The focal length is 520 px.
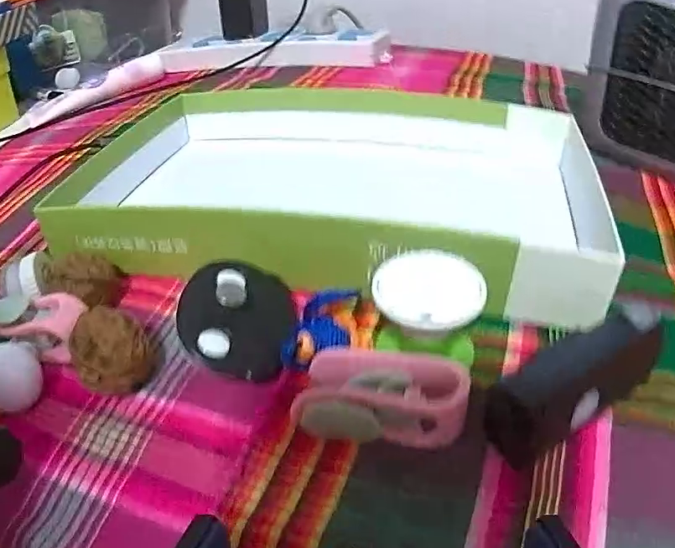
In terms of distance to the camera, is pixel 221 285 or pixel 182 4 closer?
pixel 221 285

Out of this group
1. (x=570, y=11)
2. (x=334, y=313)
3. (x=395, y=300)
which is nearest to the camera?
(x=395, y=300)

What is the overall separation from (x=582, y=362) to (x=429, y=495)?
5.7cm

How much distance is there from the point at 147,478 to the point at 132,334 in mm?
46

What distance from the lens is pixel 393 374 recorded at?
0.14m

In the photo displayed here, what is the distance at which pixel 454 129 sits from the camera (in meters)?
0.28

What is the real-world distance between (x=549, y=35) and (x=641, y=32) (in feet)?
1.17

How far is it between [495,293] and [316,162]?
147 millimetres

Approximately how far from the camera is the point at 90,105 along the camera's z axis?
0.46 m

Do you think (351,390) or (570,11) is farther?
(570,11)

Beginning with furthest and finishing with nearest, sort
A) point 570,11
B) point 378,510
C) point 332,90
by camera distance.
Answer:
point 570,11, point 332,90, point 378,510

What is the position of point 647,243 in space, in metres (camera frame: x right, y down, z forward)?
(0.152, -0.023, 0.224)

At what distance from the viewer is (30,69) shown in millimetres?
582

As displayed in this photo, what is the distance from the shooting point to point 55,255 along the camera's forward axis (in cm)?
21.7

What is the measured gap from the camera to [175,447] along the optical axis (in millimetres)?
144

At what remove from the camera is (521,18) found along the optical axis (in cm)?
55.4

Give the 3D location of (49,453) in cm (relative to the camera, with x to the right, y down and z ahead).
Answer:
(-9.7, 5.4, 14.4)

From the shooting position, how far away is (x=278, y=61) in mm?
489

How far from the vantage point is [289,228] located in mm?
180

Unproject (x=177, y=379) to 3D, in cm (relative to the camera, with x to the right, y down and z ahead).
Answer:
(-5.5, 3.4, 16.7)

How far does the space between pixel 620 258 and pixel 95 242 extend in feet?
0.67

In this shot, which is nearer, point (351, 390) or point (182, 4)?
point (351, 390)

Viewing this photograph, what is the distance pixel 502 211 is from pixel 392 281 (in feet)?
0.37
